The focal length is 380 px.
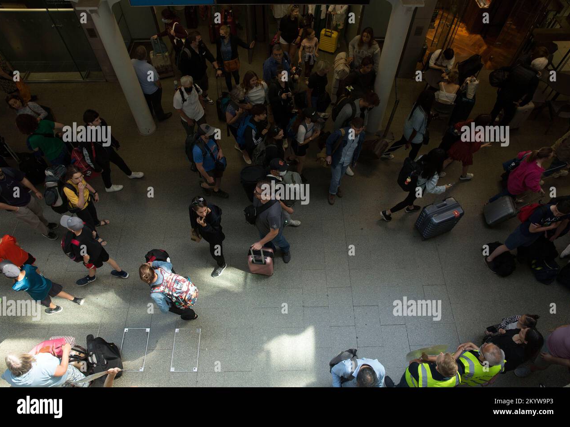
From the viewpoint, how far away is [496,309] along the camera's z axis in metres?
5.51

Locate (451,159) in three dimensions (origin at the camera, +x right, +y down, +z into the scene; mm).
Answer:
(2936, -958, 6646)

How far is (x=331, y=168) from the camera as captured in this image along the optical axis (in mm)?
6218

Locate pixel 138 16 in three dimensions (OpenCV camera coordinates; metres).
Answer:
(-3.58, -4.81, 9.21)

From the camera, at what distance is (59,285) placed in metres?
5.24

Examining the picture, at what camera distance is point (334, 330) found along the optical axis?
207 inches

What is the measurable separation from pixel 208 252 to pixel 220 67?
14.7 feet

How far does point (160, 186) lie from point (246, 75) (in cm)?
249

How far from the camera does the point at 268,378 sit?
4895mm

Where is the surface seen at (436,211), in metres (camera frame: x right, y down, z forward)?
(2.37, -0.02, 5.89)

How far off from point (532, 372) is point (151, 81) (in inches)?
304

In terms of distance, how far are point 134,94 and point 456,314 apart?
660cm

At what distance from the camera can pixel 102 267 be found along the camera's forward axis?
5.77m

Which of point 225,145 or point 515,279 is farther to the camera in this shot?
point 225,145

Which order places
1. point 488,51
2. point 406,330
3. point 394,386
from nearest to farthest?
point 394,386
point 406,330
point 488,51

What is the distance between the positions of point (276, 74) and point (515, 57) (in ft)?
20.5

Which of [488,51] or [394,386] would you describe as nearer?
[394,386]

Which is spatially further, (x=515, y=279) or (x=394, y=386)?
(x=515, y=279)

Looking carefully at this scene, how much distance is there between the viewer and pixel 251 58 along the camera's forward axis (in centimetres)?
941

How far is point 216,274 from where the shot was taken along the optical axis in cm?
573

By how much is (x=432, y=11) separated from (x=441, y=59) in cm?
115

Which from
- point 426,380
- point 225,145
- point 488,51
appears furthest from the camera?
point 488,51

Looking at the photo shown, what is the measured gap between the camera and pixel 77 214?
5.39 m
